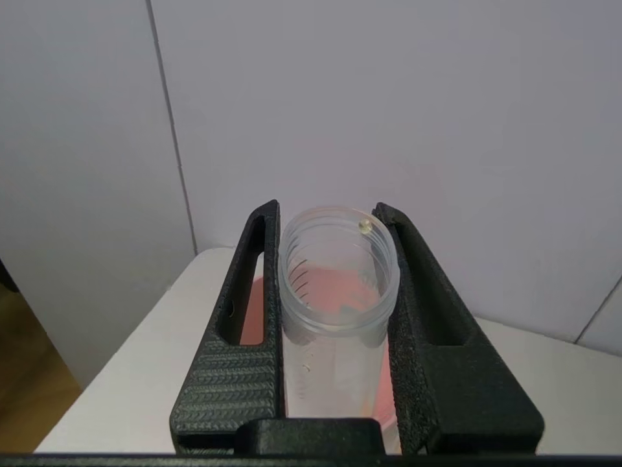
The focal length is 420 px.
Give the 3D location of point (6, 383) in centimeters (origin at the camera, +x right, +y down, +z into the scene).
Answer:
(-89.6, 44.1, 118.2)

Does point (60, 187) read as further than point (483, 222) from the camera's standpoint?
Yes

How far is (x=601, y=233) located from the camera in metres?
0.322

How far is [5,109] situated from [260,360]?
0.510 m

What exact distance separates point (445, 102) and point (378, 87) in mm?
49

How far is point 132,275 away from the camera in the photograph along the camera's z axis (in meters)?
0.580

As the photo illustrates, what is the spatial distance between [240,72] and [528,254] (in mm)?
279

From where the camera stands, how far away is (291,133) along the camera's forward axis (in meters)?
0.353

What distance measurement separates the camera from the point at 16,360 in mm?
1242

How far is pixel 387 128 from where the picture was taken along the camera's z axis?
32.4 centimetres

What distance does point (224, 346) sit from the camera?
0.256 feet

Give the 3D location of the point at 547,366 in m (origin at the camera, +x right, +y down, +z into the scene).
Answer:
(0.207, 0.116, 0.373)

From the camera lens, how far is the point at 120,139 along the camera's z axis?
41.3 centimetres

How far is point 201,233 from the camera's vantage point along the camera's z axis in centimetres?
47.3

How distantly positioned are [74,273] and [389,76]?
1.846ft

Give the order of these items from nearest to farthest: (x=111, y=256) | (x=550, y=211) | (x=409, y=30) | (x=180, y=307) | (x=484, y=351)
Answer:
(x=484, y=351) → (x=409, y=30) → (x=550, y=211) → (x=180, y=307) → (x=111, y=256)

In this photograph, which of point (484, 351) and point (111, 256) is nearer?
point (484, 351)

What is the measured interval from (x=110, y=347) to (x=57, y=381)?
0.587m

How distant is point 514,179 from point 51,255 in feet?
2.058

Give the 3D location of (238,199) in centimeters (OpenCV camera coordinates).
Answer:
(-7.3, -3.4, 41.9)

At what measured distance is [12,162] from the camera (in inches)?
19.43

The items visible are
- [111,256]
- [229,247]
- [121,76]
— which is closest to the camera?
[121,76]

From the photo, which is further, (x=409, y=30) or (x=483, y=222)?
(x=483, y=222)
